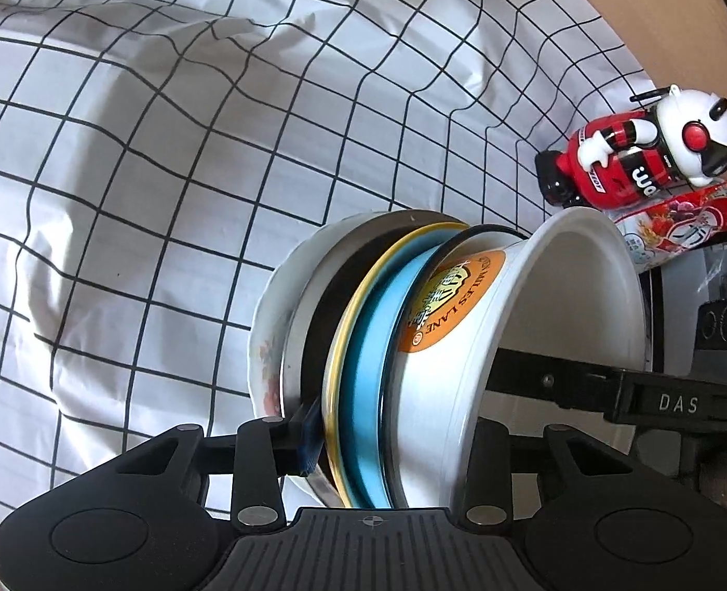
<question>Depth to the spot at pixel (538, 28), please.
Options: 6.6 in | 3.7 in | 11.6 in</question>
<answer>11.6 in</answer>
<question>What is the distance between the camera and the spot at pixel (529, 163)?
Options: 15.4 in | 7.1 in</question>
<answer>15.4 in</answer>
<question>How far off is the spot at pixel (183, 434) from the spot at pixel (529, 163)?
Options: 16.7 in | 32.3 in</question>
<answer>16.7 in</answer>
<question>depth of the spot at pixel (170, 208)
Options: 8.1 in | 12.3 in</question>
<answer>8.1 in</answer>
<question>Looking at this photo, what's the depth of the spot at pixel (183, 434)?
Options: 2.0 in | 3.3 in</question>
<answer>3.3 in</answer>
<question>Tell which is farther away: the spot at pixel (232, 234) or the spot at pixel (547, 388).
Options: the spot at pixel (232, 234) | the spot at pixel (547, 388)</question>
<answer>the spot at pixel (232, 234)</answer>
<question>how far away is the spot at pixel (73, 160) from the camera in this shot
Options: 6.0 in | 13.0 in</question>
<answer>6.0 in</answer>
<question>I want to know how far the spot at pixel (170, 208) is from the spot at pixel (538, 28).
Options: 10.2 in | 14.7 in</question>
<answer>14.7 in</answer>
